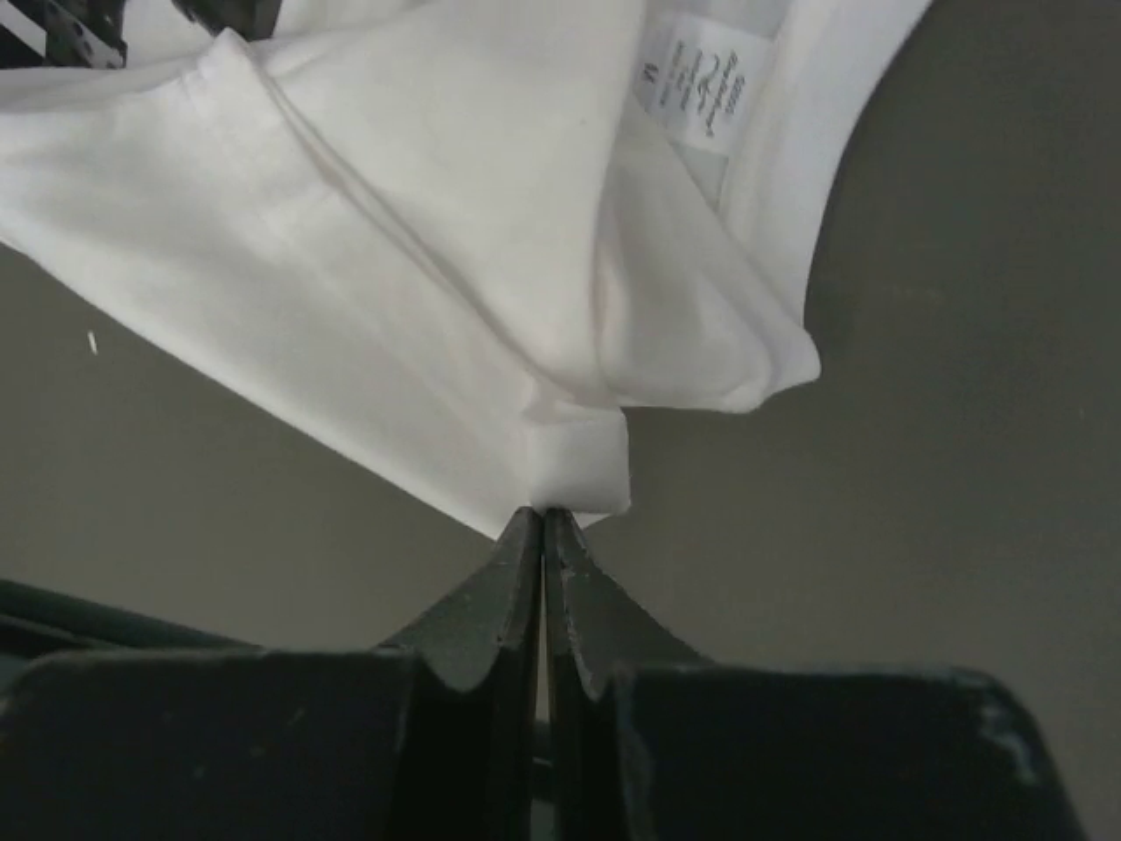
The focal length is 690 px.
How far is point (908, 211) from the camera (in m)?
0.18
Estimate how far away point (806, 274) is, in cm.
19.1
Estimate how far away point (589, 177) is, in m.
0.17
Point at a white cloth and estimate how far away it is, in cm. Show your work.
Pixel: (410, 226)
Edge pixels: (44, 267), (808, 267)
Size in pixels = 808 − 44 = 764 px
Real size ≈ 20.2 cm
Distance = focal length × real size ÷ size in pixels = 690 × 20.2 ÷ 764 = 18.2 cm
